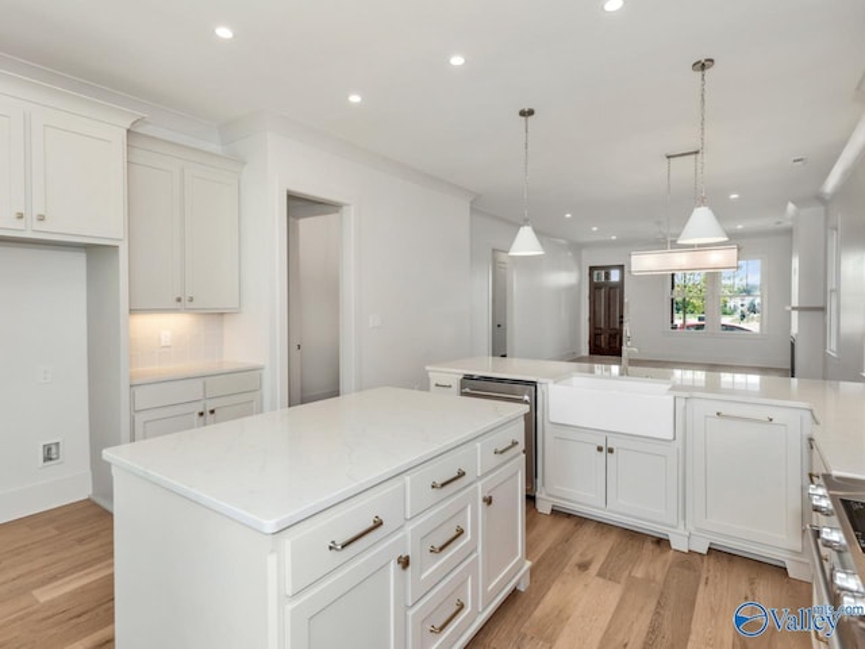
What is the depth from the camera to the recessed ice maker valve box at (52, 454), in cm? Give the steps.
Edge pixels: (51, 441), (51, 464)
True span across the line of sight ≈ 15.4 cm
Span in the image = 464 - 441 = 23 px
Focal length ≈ 480 px
Depth = focal length × true span / span in the image = 480 × 15.4 / 23 = 321.4 cm
